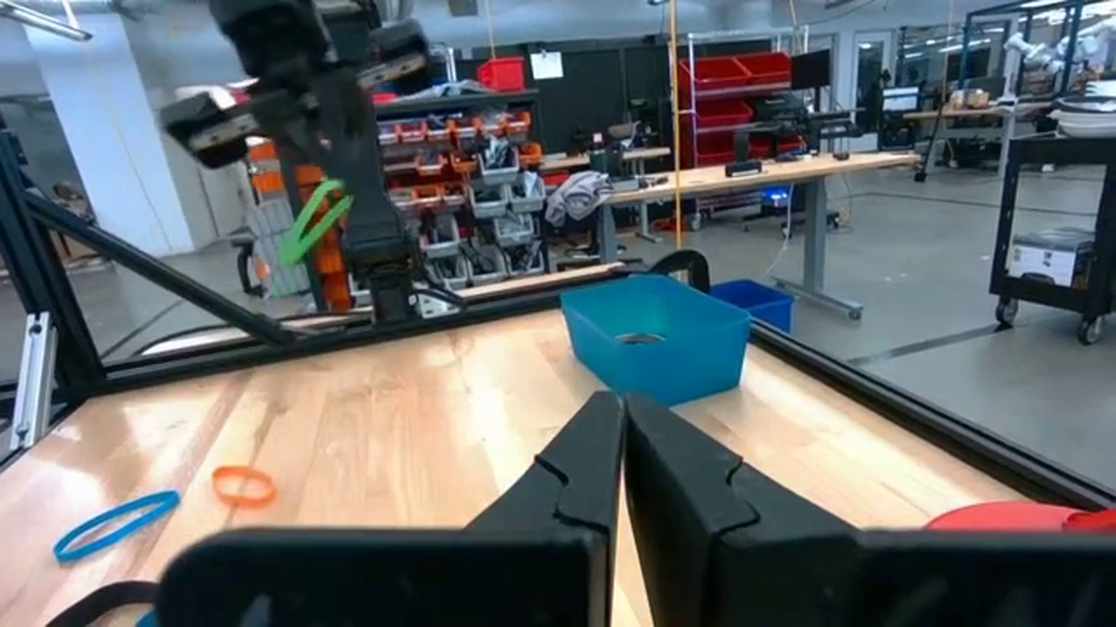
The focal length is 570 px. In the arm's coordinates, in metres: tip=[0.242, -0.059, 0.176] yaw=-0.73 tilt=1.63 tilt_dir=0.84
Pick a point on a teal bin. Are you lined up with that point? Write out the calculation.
Teal bin: pixel (637, 359)
Spot straight below the gripper: below the picture
Offset right in the picture ≈ 0.038 m
Offset up in the picture ≈ 0.340 m
Picture right, in the arm's axes = (cos(yaw), sin(yaw)) = (cos(-0.73), sin(-0.73)) = (0.745, -0.667)
Picture up, in the arm's axes = (-sin(yaw), cos(yaw)) = (0.667, 0.745)
Move = offset right * picture right + offset up * picture up = 0.038 * (0.745, -0.667) + 0.340 * (0.667, 0.745) = (0.255, 0.228) m
New position = tip + move = (0.242, -0.059) + (0.255, 0.228) = (0.497, 0.169) m
Length of the move = sqrt(0.255^2 + 0.228^2) = 0.342 m
Lined up (within 0.02 m)? 0.342 >= 0.02, so no
